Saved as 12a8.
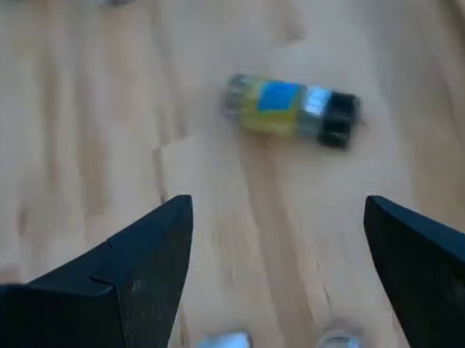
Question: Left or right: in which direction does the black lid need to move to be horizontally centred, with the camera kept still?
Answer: Left.

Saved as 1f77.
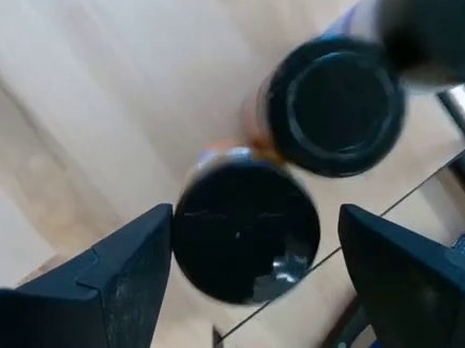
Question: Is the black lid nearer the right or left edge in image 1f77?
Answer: Right.

